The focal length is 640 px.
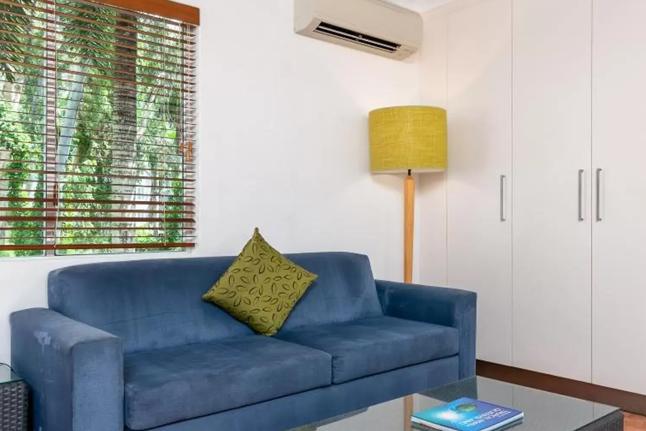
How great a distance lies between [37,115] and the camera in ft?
9.91

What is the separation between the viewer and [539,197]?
3.61m

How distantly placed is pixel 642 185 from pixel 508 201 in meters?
0.89

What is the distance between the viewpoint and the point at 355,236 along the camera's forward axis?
4.13 meters

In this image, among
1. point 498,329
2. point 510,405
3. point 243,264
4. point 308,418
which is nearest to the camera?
point 510,405

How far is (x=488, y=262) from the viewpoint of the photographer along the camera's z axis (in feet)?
12.9

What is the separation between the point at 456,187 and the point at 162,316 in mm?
2096

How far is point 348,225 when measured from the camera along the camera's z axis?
4.09 m

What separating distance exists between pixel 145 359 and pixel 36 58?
4.61 ft

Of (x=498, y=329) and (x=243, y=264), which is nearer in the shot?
(x=243, y=264)

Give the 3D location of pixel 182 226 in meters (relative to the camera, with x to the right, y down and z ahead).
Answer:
(-0.70, 0.06, 3.45)

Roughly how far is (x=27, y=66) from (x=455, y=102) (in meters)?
2.44

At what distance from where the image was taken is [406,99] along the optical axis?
14.6ft

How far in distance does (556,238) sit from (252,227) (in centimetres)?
173

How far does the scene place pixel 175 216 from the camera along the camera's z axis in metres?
3.43

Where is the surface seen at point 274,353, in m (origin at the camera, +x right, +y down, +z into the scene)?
(-0.19, 0.57, 2.68)

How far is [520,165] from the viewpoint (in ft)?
12.2

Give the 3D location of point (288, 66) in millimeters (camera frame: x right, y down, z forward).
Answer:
(-178, -866, 3817)

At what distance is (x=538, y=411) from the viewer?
2092 millimetres

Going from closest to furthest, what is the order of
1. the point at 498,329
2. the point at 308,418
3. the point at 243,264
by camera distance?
the point at 308,418, the point at 243,264, the point at 498,329

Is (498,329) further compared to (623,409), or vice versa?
(498,329)

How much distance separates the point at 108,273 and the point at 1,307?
419 mm
